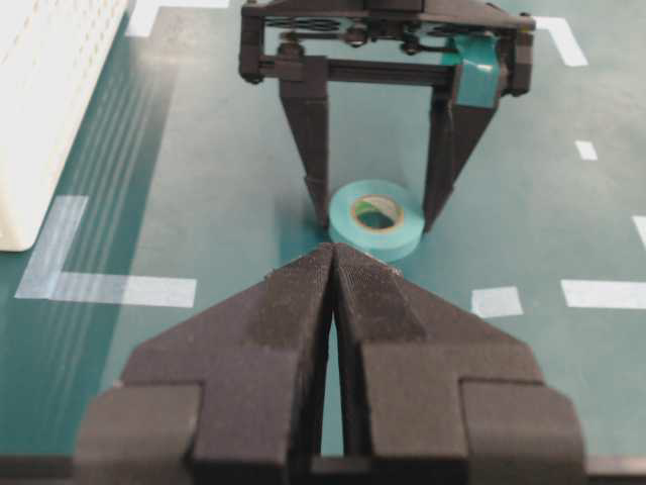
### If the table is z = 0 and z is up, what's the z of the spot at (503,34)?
Its height is 121 mm.

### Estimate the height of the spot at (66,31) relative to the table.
It's 67 mm up.

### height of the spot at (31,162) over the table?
It's 43 mm up.

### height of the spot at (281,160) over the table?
Its height is 0 mm.

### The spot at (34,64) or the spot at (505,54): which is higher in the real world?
It's the spot at (505,54).

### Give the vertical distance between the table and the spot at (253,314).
It's 200 mm up.

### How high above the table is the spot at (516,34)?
Its height is 122 mm.

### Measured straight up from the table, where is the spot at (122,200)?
It's 0 mm up.

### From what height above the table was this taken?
The camera is at 267 mm.

